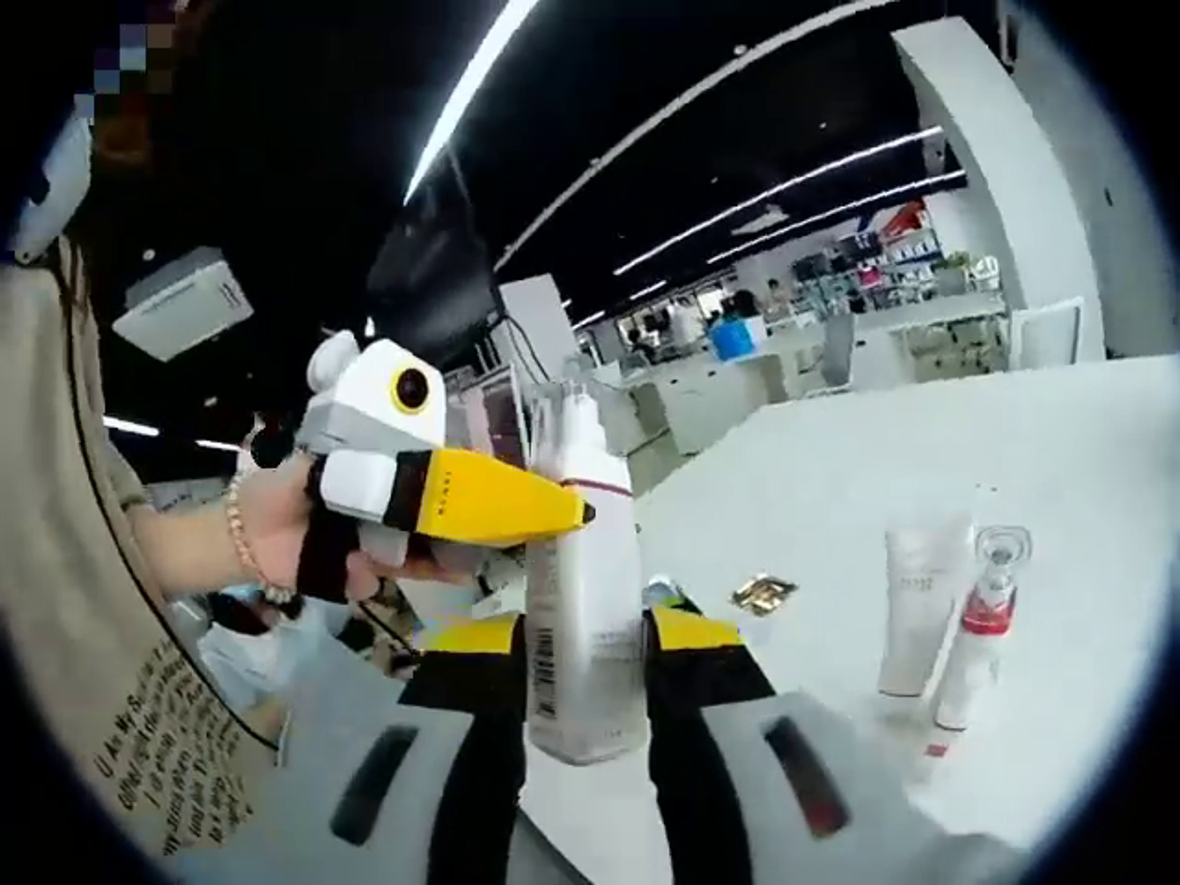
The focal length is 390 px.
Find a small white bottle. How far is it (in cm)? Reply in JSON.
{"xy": [583, 598], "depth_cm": 9.7}
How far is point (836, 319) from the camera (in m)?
1.79
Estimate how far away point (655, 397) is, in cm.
380.1
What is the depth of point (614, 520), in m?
0.11
